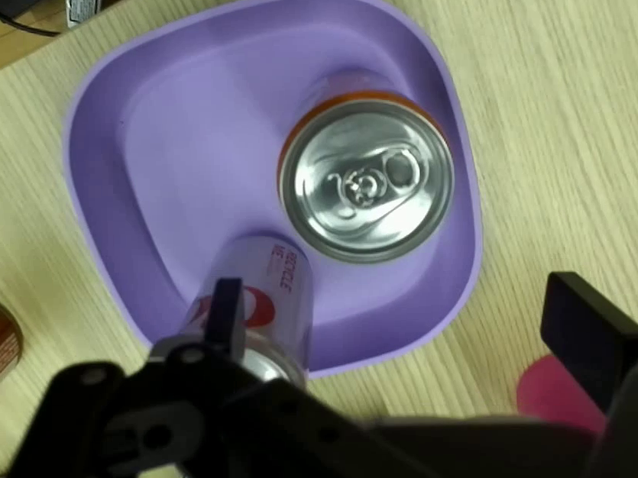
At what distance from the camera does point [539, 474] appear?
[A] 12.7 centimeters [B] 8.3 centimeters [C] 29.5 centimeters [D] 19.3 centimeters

[B]

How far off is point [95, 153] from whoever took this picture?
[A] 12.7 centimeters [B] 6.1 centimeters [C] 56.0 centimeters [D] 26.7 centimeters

[D]

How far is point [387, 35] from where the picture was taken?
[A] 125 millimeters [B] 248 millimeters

[B]

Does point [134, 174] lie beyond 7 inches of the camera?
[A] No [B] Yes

[B]

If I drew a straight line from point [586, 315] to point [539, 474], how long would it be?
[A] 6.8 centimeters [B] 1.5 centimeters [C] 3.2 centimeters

[A]

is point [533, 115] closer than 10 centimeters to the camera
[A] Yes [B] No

[B]

